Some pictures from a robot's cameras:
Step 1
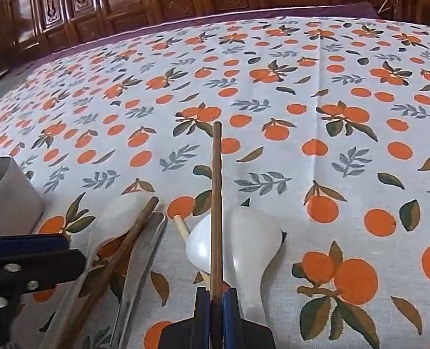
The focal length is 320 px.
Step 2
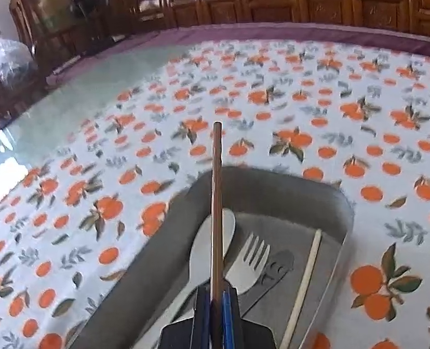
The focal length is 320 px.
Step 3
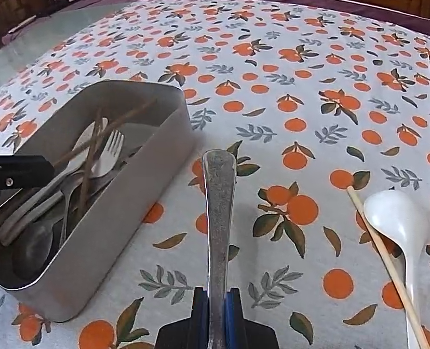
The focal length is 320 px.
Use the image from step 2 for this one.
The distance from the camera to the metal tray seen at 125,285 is 194 millimetres.
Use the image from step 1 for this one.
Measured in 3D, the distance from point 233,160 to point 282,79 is 143 millimetres.
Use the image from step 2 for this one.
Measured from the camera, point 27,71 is 1581 millimetres away.
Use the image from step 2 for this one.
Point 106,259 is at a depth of 280 millimetres.
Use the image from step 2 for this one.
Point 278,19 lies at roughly 1245 millimetres from the camera.
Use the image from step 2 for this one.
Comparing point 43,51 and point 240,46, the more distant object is point 43,51.
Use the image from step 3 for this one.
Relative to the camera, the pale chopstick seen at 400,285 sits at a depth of 174 millimetres.
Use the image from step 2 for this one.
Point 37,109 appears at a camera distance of 742 millimetres.
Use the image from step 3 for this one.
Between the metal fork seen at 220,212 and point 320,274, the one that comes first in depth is the metal fork seen at 220,212.
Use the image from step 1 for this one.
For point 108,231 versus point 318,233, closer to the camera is point 318,233.
